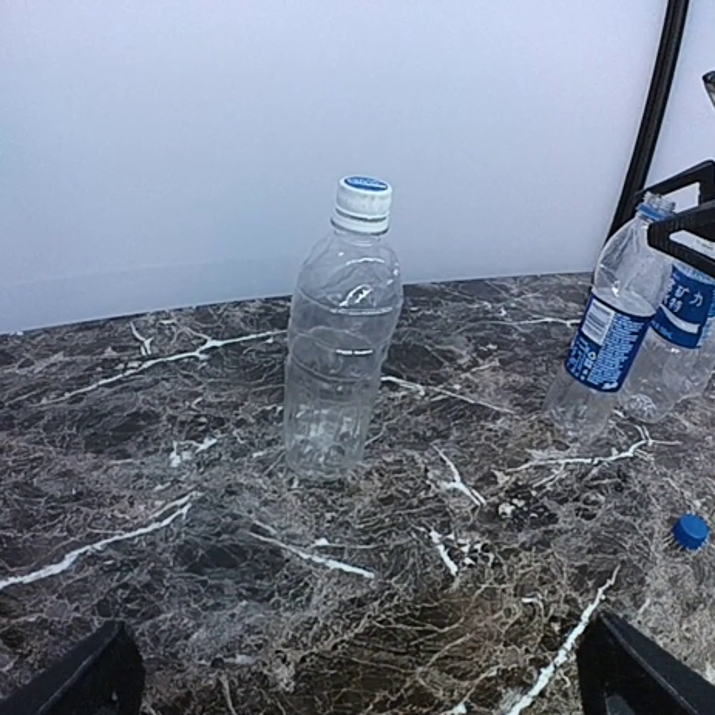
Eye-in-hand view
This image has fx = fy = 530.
Q: Which horizontal direction in the camera image points from the blue cap at <691, 532> toward the bottle at <348, 300>: right or left? Answer in JSON.
A: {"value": "left"}
Q: If this image were a map with north pointing up, which of the blue cap at <691, 532> or the bottle at <348, 300> would lie further north? Answer in JSON.
A: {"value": "the bottle"}
Q: Printing this photo line by line beginning at the top, would the bottle at <348, 300> start printing earlier than the blue cap at <691, 532>? Answer in JSON.
A: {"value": "yes"}
Q: If this image had been mistakenly mirrored left-to-right, on which side of the bottle at <348, 300> would the blue cap at <691, 532> appear, left or right? Answer in JSON.
A: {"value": "left"}
